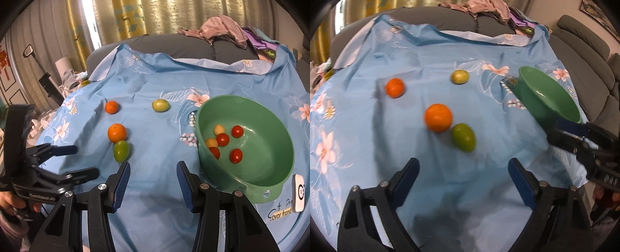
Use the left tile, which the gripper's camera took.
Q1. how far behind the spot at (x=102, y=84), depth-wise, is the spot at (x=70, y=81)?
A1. The distance from the camera to the spot at (x=70, y=81) exceeds that to the spot at (x=102, y=84) by 9.0 centimeters.

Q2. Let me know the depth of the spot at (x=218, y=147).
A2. From where the picture was taken, the spot at (x=218, y=147) is about 21.8 centimeters away.

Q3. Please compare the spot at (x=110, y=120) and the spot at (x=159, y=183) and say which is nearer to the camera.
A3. Measured from the camera, the closer of the spot at (x=110, y=120) and the spot at (x=159, y=183) is the spot at (x=159, y=183).

